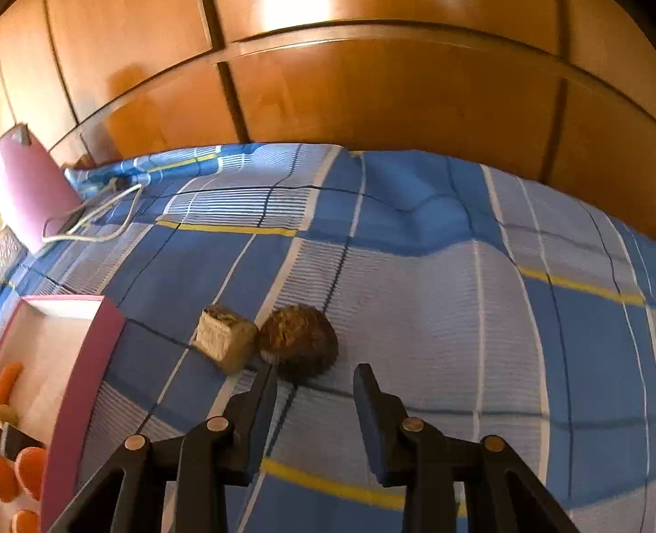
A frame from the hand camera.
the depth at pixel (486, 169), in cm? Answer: 23.9 centimetres
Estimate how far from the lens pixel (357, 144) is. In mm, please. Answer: 309 millimetres
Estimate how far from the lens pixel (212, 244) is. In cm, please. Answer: 22.3 centimetres
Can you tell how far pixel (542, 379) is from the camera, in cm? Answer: 10.3 centimetres
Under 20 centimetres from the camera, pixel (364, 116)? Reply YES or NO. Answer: NO
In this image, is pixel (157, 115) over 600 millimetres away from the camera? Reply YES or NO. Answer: NO
